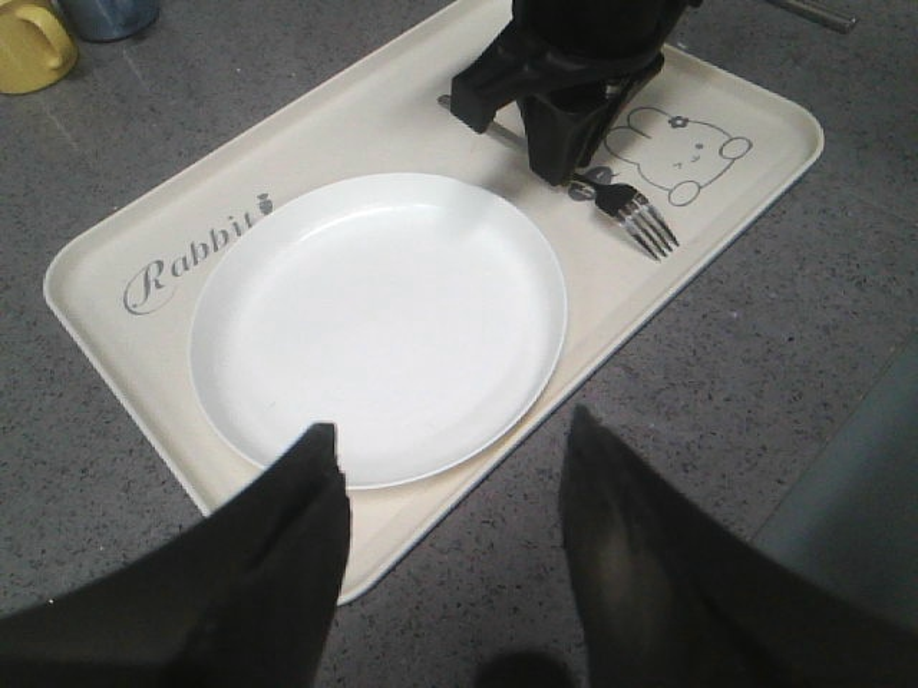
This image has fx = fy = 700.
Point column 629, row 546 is 201 millimetres above the table.
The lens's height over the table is 294 millimetres.
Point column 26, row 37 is 39 millimetres above the table.
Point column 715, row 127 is 0 millimetres above the table.
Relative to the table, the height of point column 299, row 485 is 206 millimetres.
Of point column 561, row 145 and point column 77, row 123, point column 561, row 145 is higher.
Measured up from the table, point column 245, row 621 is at 219 millimetres.
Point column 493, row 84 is 104 millimetres above the table.
